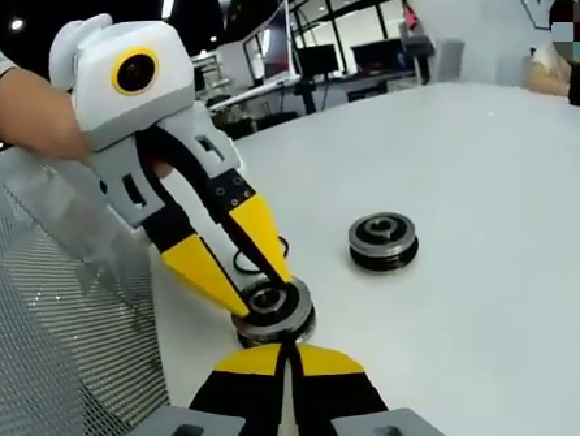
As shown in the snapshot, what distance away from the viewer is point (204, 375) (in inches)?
4.68

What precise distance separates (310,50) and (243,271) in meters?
2.596

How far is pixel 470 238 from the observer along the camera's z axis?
155mm

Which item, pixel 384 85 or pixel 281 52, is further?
pixel 384 85

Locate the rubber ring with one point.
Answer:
(258, 332)

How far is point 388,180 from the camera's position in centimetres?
26.1

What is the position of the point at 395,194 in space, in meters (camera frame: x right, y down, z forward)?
(0.094, -0.020, 0.232)

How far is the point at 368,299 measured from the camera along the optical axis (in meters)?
0.140

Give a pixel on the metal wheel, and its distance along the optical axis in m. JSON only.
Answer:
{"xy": [276, 310], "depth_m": 0.124}

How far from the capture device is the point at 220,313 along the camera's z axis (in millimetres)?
158

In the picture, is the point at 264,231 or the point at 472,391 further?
the point at 264,231

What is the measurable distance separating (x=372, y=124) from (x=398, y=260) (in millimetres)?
408

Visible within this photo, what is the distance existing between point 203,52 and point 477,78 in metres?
4.078

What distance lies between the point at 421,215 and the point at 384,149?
0.182m

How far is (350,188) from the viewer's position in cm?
26.8

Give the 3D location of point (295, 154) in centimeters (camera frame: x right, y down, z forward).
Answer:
(0.9, -9.9, 42.1)

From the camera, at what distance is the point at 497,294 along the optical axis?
0.364ft

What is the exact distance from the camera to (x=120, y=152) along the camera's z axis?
5.47 inches

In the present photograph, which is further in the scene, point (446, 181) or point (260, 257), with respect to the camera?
point (446, 181)
